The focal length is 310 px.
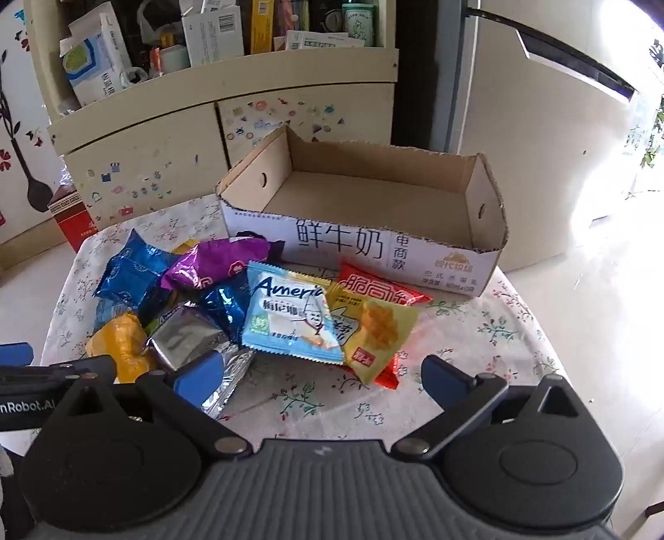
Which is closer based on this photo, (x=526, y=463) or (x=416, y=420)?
(x=526, y=463)

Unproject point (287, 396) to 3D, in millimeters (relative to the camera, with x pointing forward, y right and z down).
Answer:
(238, -28, 91)

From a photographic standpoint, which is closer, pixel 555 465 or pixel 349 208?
pixel 555 465

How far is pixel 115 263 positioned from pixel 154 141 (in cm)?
21.3

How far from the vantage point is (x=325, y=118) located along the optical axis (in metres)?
0.417

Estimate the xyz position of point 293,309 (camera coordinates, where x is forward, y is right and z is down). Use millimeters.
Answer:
(228, -21, 19)

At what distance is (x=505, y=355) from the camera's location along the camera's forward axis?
247 millimetres

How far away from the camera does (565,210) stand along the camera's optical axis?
1.819ft

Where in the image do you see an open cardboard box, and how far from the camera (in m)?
(365,245), 0.283 m

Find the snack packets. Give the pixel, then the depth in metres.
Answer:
[290, 317], 0.218 metres

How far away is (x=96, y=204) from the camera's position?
1.334ft

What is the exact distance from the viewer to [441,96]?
1.352ft

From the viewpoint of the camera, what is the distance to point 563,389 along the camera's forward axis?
6.8 cm

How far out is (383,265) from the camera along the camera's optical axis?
295mm

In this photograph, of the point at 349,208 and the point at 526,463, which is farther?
the point at 349,208

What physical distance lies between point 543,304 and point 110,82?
3.311ft

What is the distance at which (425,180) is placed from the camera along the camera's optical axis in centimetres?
41.0

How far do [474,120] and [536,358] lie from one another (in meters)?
0.328

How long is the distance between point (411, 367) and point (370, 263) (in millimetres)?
108
